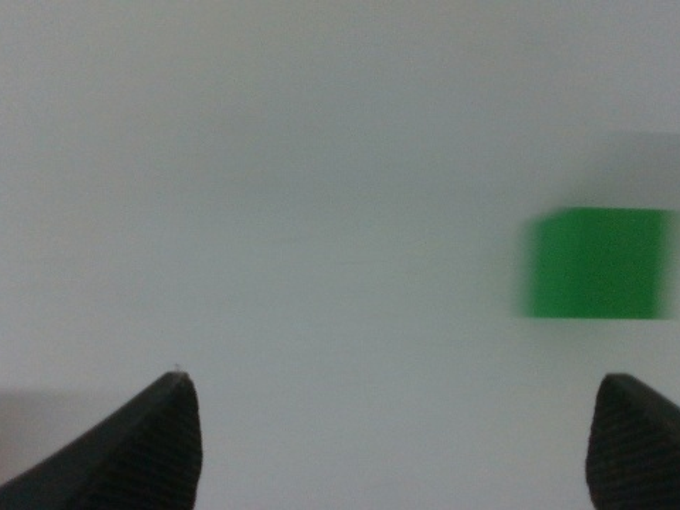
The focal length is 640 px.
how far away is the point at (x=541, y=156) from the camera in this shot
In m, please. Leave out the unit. 0.335
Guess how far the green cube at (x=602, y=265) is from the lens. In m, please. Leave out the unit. 0.281
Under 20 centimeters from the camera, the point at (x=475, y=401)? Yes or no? No.
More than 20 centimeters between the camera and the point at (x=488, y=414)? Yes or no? Yes.
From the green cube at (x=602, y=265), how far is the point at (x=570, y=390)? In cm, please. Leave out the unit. 7.9
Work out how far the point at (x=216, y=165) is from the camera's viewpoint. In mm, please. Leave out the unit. 325
